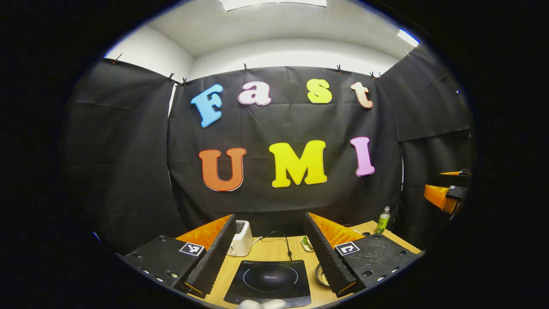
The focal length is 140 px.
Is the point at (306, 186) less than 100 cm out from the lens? yes
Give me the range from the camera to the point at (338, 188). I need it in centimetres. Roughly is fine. 79 cm
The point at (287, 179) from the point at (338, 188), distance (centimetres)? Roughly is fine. 34 cm
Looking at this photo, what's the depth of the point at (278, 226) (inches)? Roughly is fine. 30 in
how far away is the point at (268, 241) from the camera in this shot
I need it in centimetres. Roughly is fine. 65 cm
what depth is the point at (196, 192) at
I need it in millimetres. 758 mm
